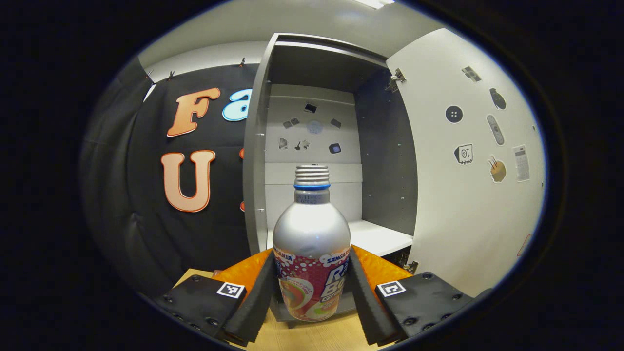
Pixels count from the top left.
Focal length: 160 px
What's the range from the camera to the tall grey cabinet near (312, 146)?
Approximately 51.7 cm.

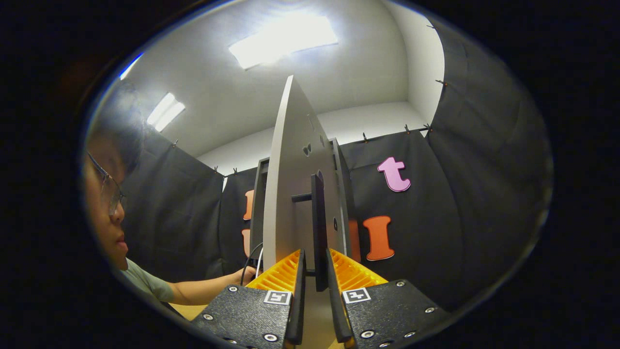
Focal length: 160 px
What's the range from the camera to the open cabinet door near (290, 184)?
Approximately 18.1 cm.

